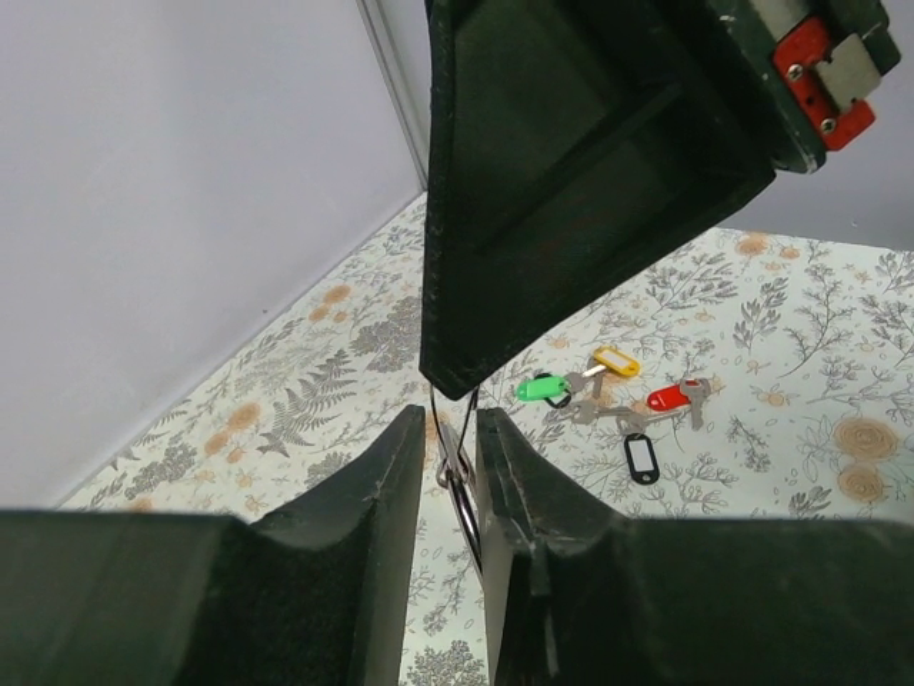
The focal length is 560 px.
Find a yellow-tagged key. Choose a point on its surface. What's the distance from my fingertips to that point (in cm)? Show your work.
Where the fingertips would meet: pixel (446, 420), depth ≈ 14.9 cm
Yellow-tagged key: pixel (607, 356), depth ≈ 53.3 cm
Forward = object depth - fingertip depth = 53.3 - 14.9 = 38.4 cm
Right of the fingertips ≈ 14.5 cm
Down from the fingertips ≈ -1.3 cm
Straight-line distance = sqrt(forward^2 + right^2 + down^2) = sqrt(38.4^2 + 14.5^2 + (-1.3)^2) = 41.1 cm
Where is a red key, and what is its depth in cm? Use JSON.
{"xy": [667, 399], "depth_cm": 48.3}
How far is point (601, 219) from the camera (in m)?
0.113
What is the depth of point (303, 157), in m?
0.767
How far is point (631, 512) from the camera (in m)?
0.421
